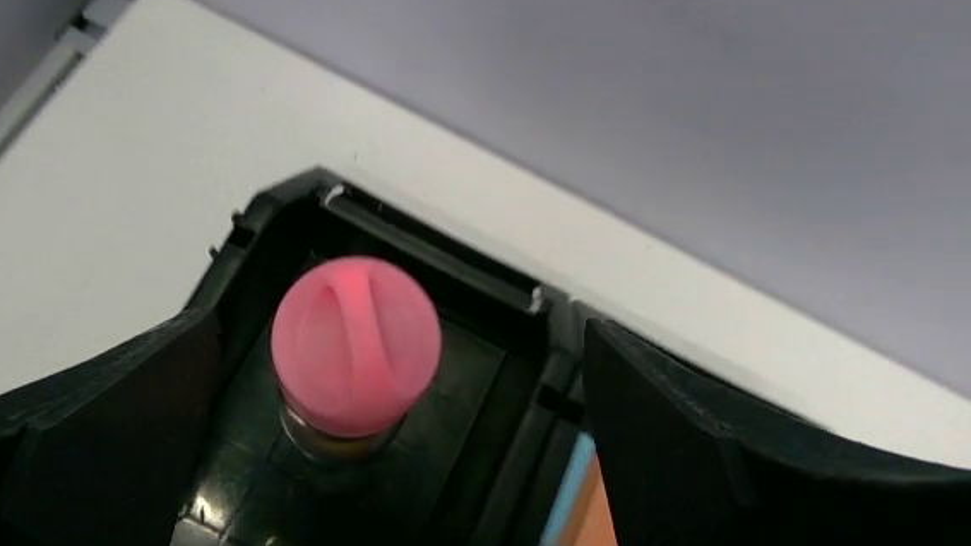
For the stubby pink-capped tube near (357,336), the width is 4.0 cm.
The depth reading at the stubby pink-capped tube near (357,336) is 15.7 cm.
